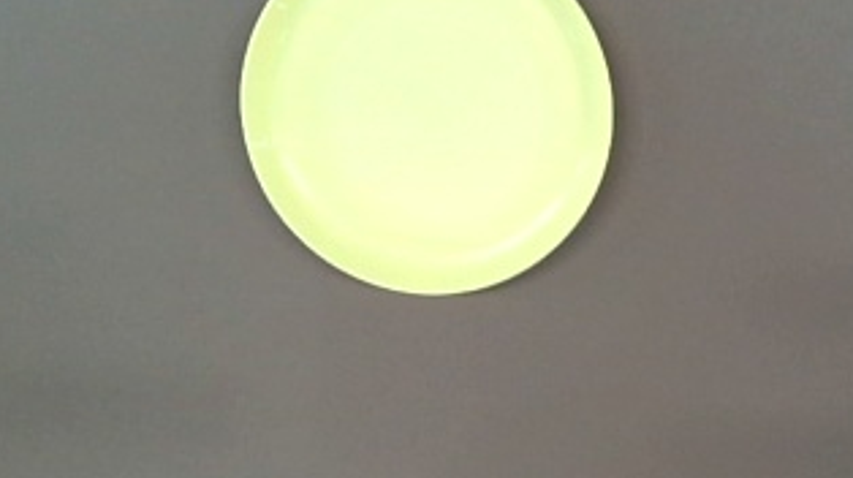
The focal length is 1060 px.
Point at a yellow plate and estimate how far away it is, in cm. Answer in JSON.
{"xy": [427, 90], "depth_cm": 53.2}
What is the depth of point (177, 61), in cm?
53.1
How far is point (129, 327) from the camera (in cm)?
57.4
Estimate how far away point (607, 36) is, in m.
0.53
